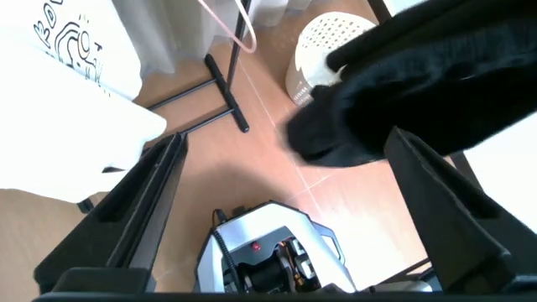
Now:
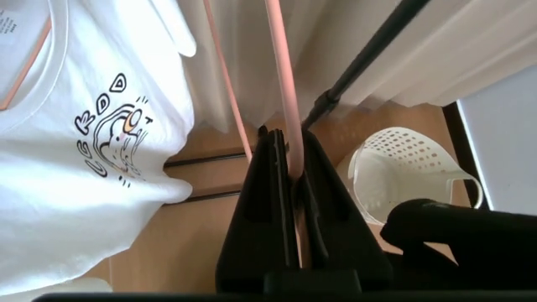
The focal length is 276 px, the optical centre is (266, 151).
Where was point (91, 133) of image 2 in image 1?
[52, 49]
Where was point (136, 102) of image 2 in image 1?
[79, 20]
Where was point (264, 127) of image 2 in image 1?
[209, 55]
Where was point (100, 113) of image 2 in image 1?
[52, 27]
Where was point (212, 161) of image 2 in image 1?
[171, 102]
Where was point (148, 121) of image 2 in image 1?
[99, 48]
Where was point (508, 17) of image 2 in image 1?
out of view
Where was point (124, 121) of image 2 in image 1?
[77, 43]
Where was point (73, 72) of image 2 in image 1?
out of view
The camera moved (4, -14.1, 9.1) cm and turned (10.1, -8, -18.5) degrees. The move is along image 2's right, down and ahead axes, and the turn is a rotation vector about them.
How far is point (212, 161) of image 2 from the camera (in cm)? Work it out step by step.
Same point in image 1: (171, 102)
Lens distortion: small
With the camera's turn undone = (171, 102) rotated by (-10.1, 8, 18.5) degrees = (225, 131)
Shift in y = 131 - 161 = -30 px
Pixels from centre = 131 - 151 = -20 px
Depth = (focal length * move down - pixels from centre * move ahead) / shift = (276 * (-14.1) - (-20) * 9.1) / (-30) = (-3891.6 - (-182)) / (-30) = -3709.6 / (-30) = 123.7 cm
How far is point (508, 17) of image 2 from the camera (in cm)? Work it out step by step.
Same point in image 1: out of view, so can't triangulate
Depth by eye ~ 66.7 cm
